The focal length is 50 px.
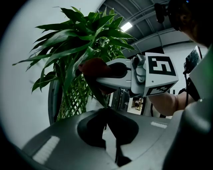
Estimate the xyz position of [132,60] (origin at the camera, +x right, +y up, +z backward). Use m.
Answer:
(0.075, 0.069, -0.127)

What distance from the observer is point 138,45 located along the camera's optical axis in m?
1.430

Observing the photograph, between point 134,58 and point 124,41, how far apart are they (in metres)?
0.395

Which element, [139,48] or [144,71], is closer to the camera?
[144,71]

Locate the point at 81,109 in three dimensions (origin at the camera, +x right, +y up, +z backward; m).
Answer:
(-0.168, -0.173, -0.302)

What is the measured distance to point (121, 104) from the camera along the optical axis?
2211 millimetres

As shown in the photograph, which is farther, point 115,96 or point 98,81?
point 115,96

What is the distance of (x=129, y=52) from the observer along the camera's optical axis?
2.008 m

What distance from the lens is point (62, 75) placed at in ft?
0.755

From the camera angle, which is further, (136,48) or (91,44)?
(136,48)

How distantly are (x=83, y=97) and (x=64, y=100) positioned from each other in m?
0.139

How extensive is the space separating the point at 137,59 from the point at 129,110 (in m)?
3.603

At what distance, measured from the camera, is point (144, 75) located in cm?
9.1

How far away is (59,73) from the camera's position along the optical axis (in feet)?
0.750

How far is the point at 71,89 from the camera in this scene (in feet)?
0.822

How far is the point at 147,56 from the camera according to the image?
0.086 m

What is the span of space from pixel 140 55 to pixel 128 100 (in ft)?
9.943
